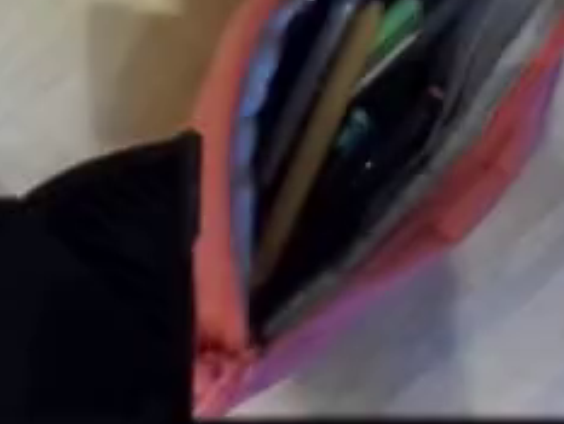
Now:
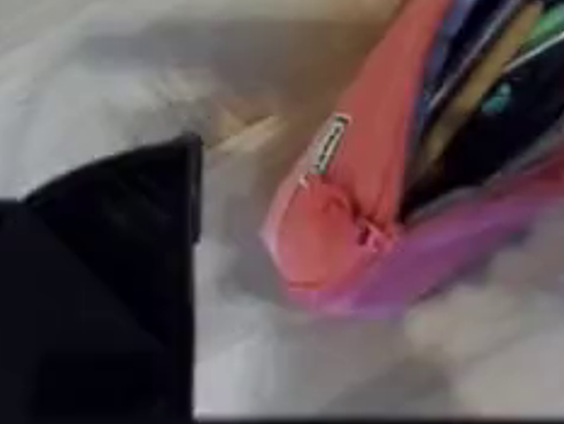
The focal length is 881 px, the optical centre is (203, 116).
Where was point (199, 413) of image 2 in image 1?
out of view
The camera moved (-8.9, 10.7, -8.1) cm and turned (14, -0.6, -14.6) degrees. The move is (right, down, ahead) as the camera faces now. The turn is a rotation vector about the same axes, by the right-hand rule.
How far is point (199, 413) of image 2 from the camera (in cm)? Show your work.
Match in image 1: out of view, so can't triangulate
Estimated depth ≈ 43.2 cm
